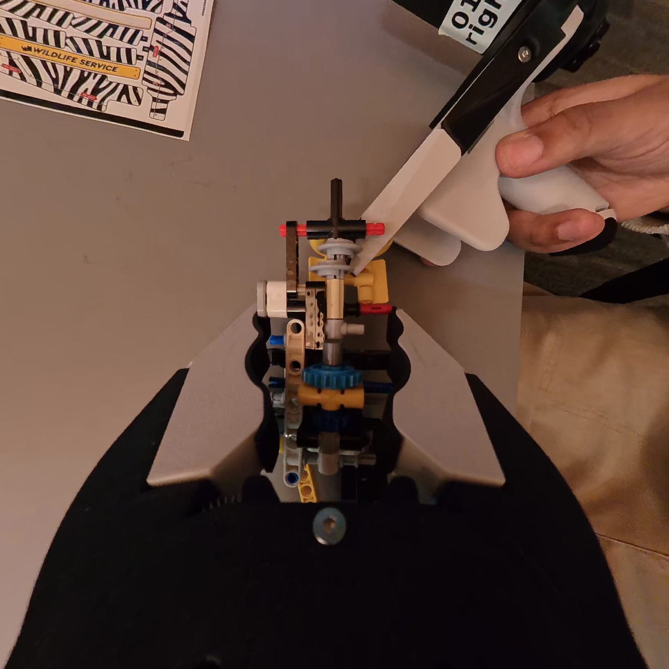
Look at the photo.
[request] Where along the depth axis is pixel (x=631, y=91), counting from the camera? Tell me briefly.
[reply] 131 mm from the camera.
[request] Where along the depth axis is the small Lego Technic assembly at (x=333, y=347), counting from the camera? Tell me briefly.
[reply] 114 mm from the camera.
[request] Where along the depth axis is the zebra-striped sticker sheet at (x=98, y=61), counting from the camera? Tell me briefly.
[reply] 166 mm from the camera.
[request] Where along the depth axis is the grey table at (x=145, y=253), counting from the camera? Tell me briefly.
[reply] 157 mm from the camera.
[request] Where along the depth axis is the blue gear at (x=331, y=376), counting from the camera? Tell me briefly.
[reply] 109 mm from the camera.
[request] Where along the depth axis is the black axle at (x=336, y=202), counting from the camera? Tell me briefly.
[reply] 114 mm from the camera.
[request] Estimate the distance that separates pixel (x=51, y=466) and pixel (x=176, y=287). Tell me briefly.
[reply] Looks like 105 mm.
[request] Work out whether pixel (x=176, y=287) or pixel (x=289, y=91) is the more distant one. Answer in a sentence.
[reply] I think pixel (x=289, y=91).
